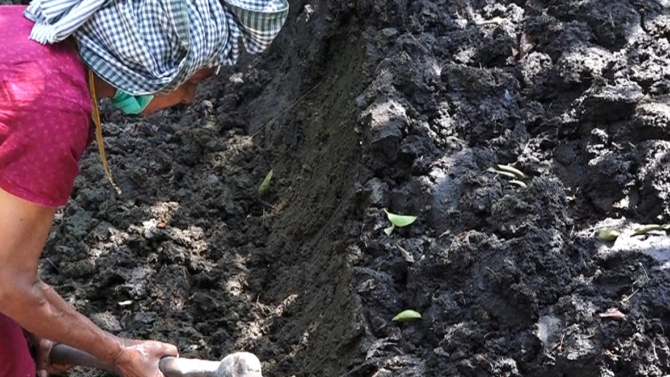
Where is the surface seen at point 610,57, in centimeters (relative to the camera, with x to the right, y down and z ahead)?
(91, -43, 331)

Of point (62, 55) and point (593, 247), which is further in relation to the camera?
point (593, 247)

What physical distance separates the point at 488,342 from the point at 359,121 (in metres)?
0.98

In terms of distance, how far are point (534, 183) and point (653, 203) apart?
0.34 m

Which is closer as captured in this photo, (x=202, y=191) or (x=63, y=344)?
(x=63, y=344)

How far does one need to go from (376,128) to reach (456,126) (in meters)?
0.27

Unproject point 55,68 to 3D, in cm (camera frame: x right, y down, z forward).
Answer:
(-63, -27, 226)

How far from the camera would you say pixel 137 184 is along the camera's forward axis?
3.80 metres

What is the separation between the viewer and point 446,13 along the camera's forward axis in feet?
12.0

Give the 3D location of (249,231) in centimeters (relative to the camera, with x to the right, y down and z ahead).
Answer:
(-32, 16, 370)

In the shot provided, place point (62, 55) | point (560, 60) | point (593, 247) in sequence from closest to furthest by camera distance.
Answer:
point (62, 55)
point (593, 247)
point (560, 60)

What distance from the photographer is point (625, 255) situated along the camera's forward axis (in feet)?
9.04

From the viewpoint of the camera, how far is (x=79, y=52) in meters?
2.32

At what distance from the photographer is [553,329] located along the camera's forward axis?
2675 millimetres

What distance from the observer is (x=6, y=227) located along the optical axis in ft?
7.30

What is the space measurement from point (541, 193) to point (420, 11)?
40.0 inches

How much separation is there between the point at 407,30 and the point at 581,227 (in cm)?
110

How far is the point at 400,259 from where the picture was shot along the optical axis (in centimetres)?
303

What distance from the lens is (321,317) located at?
3154 millimetres

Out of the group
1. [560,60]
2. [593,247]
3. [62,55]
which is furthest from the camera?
[560,60]

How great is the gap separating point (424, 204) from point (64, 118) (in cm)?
129

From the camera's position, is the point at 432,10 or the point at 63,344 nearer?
the point at 63,344

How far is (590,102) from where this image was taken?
124 inches
